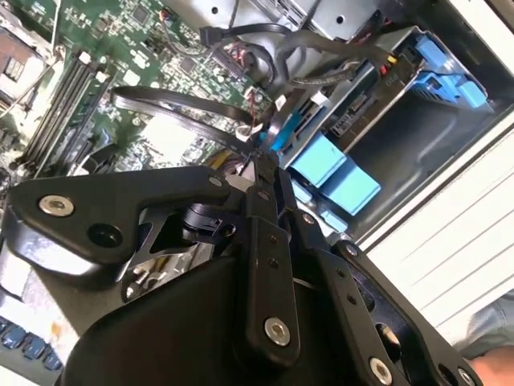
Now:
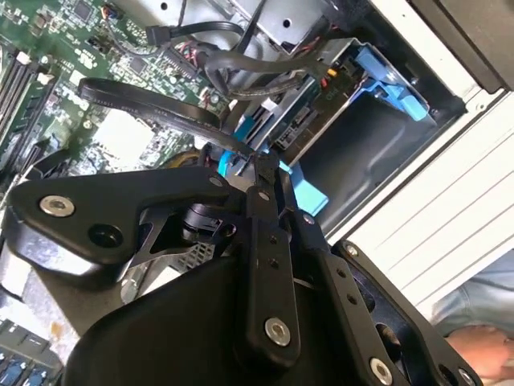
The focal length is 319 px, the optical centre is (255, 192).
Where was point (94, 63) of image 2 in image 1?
[147, 64]
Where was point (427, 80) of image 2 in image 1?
[489, 66]
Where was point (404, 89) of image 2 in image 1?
[461, 77]
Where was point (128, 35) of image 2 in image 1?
[180, 37]
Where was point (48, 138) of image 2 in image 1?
[99, 134]
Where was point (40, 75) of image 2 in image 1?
[99, 73]
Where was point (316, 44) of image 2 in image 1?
[366, 40]
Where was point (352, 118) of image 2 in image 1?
[395, 116]
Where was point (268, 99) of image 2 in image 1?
[319, 92]
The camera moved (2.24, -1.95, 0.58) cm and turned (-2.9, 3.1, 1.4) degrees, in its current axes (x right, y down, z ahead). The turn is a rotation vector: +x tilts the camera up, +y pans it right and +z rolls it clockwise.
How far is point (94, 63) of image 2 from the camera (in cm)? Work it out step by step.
In image 1: (147, 64)
Lens distortion: small
Without the rotation = (147, 64) rotated by (2.9, -3.1, -1.4) degrees = (121, 45)
Disparity in x = 121 − 94 = 27 px
Pixels from centre = 121 − 255 = -134 px
Depth = (focal length × move right − pixels from centre × move ahead) ÷ disparity = (319 × 2.24 − (-134) × 0.58) ÷ 27 = (714.56 − (-77.72)) ÷ 27 = 792.28 ÷ 27 = 29.3 cm
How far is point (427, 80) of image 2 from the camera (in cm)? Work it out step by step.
In image 1: (489, 66)
Lens distortion: small
Without the rotation = (489, 66) rotated by (2.9, -3.1, -1.4) degrees = (465, 47)
Disparity in x = 465 − 427 = 38 px
Pixels from centre = 465 − 255 = 210 px
Depth = (focal length × move right − pixels from centre × move ahead) ÷ disparity = (319 × 2.24 − 210 × 0.58) ÷ 38 = (714.56 − 121.8) ÷ 38 = 592.76 ÷ 38 = 15.6 cm
